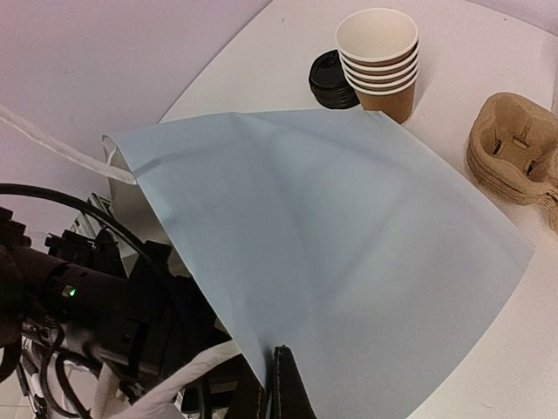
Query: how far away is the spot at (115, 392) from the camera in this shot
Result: 4.7 in or so.
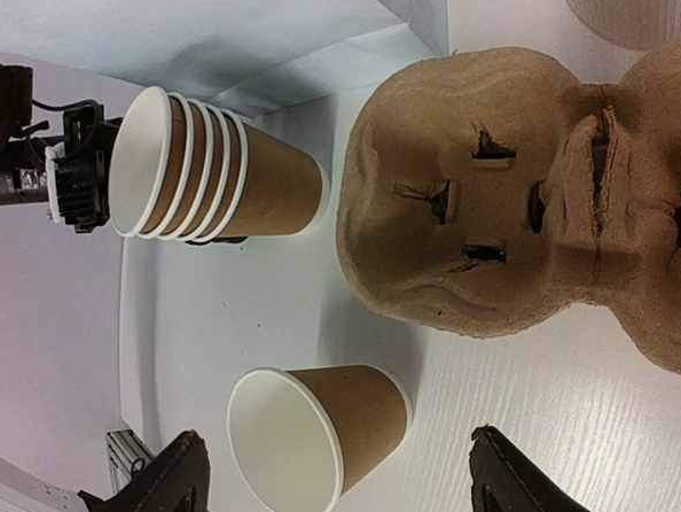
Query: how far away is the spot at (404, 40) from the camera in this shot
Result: 8.2 in or so.
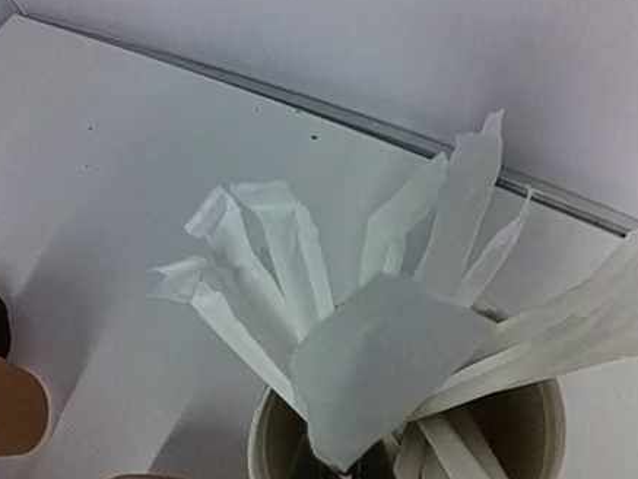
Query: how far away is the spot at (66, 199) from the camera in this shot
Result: 15.9 in or so.
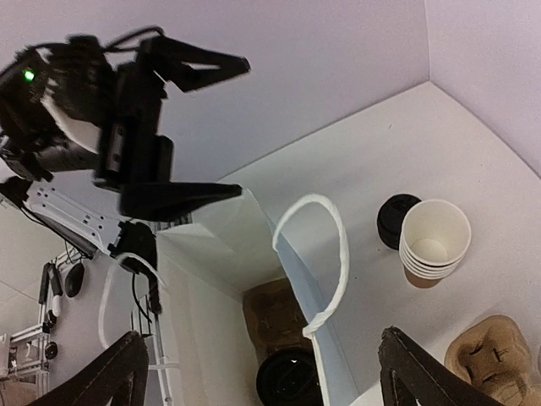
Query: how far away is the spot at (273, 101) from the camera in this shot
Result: 23.5 in or so.
